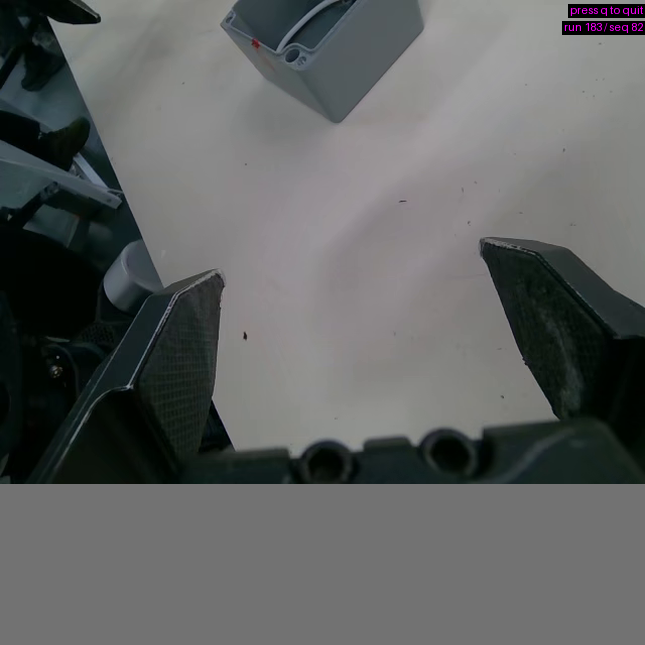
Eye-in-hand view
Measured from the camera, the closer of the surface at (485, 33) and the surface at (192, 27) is the surface at (485, 33).
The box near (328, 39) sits 17 cm from the camera.
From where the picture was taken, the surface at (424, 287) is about 15 cm away.
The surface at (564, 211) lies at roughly 14 cm from the camera.
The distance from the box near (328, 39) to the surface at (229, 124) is 9 cm.
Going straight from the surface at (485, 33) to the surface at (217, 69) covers 16 cm.
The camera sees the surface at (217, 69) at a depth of 26 cm.
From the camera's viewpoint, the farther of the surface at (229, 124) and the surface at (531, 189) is the surface at (229, 124).
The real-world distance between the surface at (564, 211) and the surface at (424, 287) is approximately 6 cm.
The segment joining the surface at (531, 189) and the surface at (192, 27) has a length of 26 cm.
